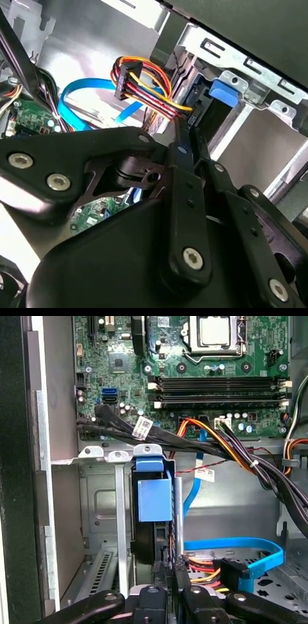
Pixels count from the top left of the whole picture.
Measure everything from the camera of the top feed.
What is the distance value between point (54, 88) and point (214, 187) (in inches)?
7.41

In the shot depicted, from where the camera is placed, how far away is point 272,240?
106 mm

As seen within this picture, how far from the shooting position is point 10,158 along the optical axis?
0.07m

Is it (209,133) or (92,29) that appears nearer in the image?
(209,133)

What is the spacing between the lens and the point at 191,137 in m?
0.15

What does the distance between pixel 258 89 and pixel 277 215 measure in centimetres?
7.3

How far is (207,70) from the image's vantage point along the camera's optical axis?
145mm

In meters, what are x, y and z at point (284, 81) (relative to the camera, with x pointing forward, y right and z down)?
(0.128, 0.068, -0.038)

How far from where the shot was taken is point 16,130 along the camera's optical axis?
0.31 m

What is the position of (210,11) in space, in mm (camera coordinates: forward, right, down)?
(112, 25, -64)

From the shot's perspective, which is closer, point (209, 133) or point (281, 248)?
point (281, 248)

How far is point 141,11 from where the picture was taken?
118 millimetres

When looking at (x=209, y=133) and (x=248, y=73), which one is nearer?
(x=248, y=73)

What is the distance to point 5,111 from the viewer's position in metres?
0.30

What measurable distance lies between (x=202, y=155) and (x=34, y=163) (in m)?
0.08

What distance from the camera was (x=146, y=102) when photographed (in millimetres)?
159

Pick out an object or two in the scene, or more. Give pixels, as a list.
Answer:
- flat blue data cable [84,86]

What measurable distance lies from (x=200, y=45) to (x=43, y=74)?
6.57 inches
